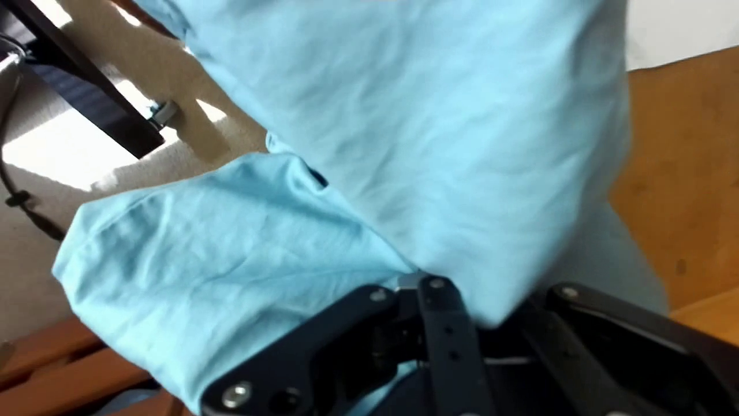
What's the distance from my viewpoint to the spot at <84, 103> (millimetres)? Close to 807 millimetres.
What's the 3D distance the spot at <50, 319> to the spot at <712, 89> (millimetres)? Somewhere around 1619 millimetres.
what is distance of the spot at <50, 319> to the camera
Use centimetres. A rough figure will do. It's roughly 129 centimetres from the lens.
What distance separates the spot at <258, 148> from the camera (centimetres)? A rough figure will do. The depth is 106 centimetres.
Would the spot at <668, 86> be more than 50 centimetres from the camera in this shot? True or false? false
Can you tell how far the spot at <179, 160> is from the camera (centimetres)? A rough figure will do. Roughly 105 centimetres.
